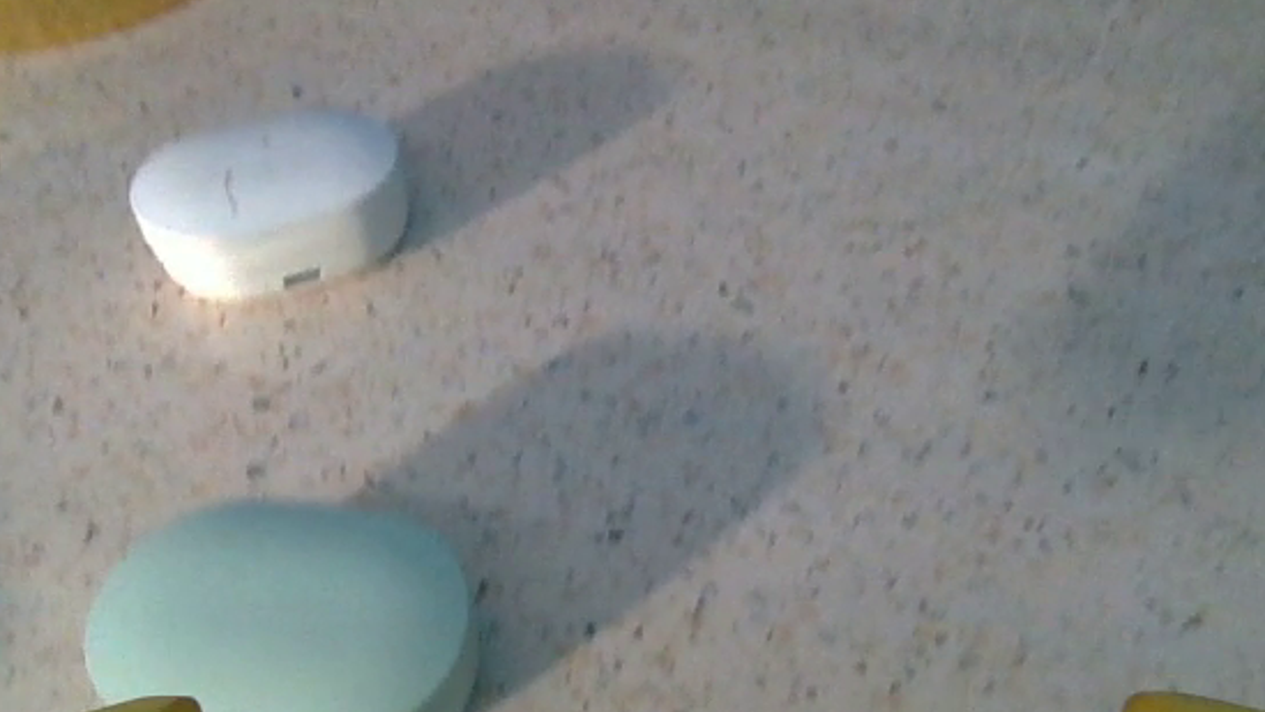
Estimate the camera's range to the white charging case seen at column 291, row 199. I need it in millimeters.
Seen from the camera, the white charging case seen at column 291, row 199 lies at a depth of 197 mm.
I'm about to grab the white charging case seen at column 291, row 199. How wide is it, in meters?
A grasp on the white charging case seen at column 291, row 199 requires a jaw opening of about 0.040 m.
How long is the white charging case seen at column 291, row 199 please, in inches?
The longest measurement of the white charging case seen at column 291, row 199 is around 2.2 in.
